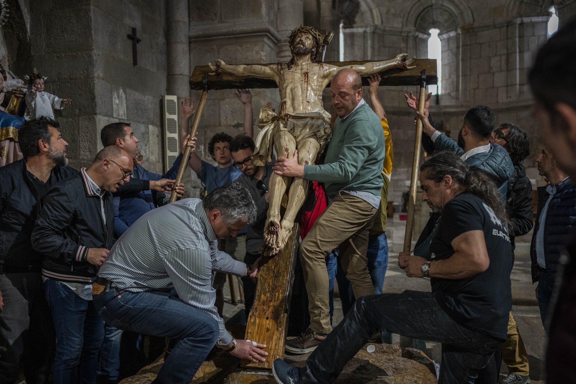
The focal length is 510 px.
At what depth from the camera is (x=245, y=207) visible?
245 centimetres

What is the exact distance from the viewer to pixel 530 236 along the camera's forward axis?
10.2 meters

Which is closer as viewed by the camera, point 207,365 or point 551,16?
point 207,365

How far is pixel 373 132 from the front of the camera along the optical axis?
10.5 ft

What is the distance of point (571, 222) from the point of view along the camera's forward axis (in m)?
2.95

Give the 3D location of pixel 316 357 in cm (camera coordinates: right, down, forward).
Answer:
(14, 80, 243)

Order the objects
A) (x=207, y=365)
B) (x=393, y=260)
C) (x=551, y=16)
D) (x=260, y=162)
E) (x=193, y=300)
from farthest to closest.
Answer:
1. (x=551, y=16)
2. (x=393, y=260)
3. (x=260, y=162)
4. (x=207, y=365)
5. (x=193, y=300)

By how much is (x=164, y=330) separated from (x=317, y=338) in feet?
3.69

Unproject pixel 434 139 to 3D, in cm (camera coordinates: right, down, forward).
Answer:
(108, -39, 381)

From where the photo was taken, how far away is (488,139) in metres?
3.42

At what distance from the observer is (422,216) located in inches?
403

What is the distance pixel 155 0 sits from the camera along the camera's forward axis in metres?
6.65

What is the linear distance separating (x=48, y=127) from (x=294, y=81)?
172 cm

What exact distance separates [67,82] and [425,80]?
12.4ft

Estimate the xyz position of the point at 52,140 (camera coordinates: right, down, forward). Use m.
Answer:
(-1.46, -0.32, 3.09)

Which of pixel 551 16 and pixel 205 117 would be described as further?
pixel 551 16

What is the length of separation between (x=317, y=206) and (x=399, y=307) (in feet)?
5.13

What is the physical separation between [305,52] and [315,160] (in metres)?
0.81

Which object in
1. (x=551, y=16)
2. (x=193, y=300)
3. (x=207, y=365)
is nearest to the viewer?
(x=193, y=300)

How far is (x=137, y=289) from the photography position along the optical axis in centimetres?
246

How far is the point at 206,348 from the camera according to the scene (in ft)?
7.86

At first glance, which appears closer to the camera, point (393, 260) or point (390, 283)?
point (390, 283)

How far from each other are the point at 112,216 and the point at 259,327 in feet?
3.73
